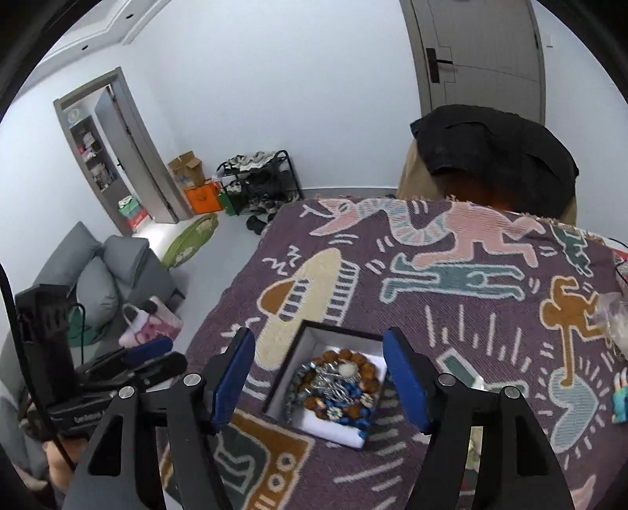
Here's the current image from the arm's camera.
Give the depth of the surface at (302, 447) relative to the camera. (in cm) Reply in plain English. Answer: It's roughly 21.2cm from the lens.
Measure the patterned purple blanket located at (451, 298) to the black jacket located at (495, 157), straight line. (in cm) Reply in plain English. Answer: roughly 42.4cm
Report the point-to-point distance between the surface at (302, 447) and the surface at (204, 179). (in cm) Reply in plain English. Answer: That's roughly 257.5cm.
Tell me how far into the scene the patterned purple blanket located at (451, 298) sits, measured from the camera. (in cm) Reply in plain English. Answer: Somewhere near 29.2cm.
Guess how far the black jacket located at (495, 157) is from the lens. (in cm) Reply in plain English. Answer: 42.6cm or so.
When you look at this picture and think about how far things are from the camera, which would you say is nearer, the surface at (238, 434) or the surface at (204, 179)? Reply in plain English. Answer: The surface at (238, 434), it seems.
